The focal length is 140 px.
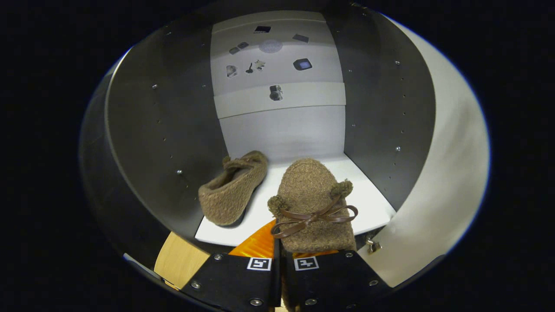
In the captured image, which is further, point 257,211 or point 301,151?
point 301,151

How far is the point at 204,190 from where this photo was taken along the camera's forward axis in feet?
0.580

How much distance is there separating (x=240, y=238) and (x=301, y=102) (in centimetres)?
36.1

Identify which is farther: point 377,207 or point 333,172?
point 333,172

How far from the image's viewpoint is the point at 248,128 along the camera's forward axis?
1.189 ft

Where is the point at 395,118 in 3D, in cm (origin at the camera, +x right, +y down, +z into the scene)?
(18.0, -7.9, 16.0)

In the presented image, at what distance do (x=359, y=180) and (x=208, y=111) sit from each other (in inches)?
15.48

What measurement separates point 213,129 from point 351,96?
13.89 inches

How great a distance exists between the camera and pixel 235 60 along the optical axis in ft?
0.869

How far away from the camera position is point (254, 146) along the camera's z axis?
0.391 m

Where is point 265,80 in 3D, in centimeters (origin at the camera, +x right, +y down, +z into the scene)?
(-4.0, -23.3, 30.1)

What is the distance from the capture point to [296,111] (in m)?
0.342

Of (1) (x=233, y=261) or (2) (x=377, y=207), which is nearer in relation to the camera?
(1) (x=233, y=261)

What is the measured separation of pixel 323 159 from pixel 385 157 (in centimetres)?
18.8

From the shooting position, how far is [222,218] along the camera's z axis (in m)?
0.175

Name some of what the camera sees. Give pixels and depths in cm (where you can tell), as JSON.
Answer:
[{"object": "leather bow", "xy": [313, 218]}, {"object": "dark-walled shoe cabinet", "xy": [173, 130], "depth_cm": 17.8}]

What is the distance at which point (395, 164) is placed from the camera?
0.601 ft

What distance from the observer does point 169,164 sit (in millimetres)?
169
